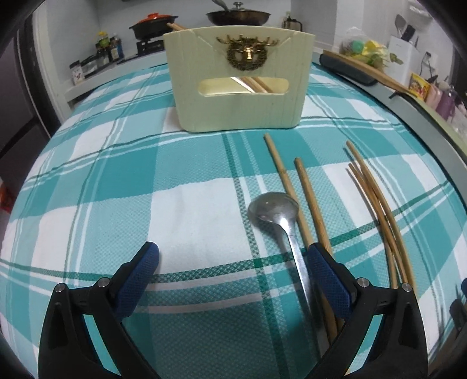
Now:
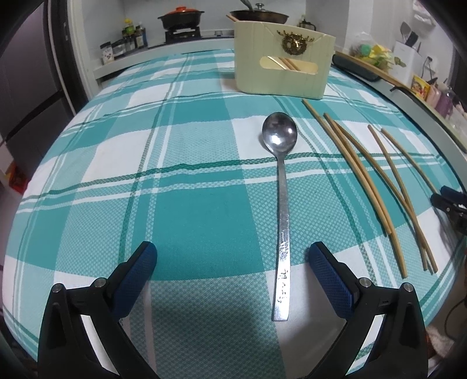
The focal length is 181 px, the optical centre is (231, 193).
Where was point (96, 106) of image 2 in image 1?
[51, 151]
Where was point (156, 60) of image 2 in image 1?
[123, 77]
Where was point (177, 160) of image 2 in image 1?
[90, 265]
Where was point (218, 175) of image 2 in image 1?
hidden
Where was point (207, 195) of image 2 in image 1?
hidden
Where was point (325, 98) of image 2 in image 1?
[304, 122]
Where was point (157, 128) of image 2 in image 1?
[80, 206]
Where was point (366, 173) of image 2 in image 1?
hidden
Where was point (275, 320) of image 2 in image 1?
out of view
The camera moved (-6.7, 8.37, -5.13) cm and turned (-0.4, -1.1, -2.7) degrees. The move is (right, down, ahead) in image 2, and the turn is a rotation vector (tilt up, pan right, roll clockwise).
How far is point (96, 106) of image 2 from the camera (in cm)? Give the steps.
In image 1: (51, 151)
Lens distortion: too large to triangulate
Estimated depth ≈ 28.1 cm
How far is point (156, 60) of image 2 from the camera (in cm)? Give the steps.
In image 1: (123, 77)
Lens distortion: too large to triangulate
Estimated depth ≈ 51.5 cm
